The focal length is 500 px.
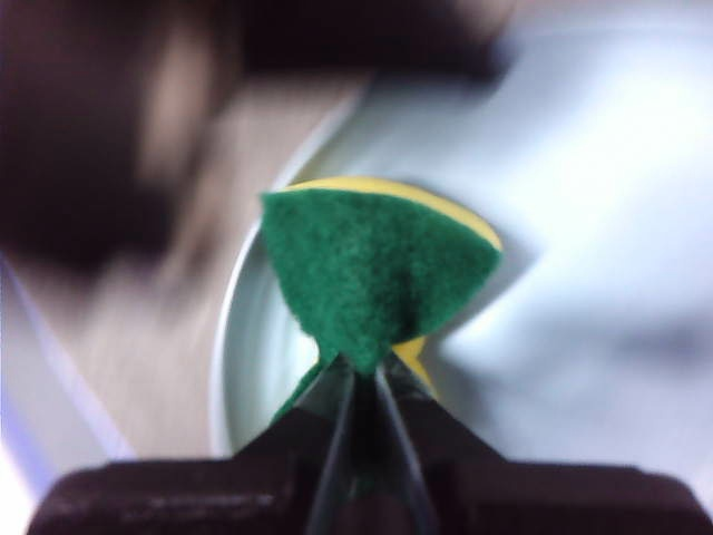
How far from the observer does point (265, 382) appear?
23.4 cm

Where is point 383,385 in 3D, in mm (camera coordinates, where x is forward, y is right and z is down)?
(108, 4, 26)

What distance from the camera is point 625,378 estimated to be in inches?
7.62

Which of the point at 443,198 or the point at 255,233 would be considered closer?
the point at 443,198

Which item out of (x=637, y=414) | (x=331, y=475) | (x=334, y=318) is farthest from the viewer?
(x=637, y=414)

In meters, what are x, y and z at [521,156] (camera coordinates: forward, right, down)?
(0.218, 0.068, -0.047)

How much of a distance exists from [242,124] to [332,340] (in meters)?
0.177

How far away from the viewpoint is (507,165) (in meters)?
0.219

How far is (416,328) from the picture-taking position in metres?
0.151

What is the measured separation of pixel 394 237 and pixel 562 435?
110 mm

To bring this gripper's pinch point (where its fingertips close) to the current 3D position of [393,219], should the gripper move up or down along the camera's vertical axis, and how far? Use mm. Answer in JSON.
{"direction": "up", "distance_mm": 40}

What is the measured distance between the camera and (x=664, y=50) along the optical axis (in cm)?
20.1

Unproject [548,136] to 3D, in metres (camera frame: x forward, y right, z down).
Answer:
(0.215, 0.078, -0.055)

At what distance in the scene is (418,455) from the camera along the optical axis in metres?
0.080

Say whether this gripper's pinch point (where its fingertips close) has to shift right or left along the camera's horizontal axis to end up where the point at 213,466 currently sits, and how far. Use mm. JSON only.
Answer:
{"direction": "left", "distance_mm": 17}

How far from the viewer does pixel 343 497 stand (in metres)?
0.105

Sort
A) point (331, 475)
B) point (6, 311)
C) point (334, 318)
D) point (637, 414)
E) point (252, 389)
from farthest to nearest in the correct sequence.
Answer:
point (6, 311)
point (252, 389)
point (637, 414)
point (334, 318)
point (331, 475)

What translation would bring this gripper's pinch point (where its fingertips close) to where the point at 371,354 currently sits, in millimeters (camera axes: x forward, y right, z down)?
(-8, 2, -4)

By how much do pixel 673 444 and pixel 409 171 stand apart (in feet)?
0.491

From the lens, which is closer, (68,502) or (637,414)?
(68,502)

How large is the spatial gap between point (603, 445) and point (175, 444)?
18.5 centimetres

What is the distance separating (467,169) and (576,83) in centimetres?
5.6

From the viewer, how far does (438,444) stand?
85 mm

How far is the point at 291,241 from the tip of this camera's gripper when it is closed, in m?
0.043

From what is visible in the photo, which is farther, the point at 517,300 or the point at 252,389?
the point at 252,389

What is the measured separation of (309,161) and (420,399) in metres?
0.157

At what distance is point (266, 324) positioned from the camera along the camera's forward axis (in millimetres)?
239
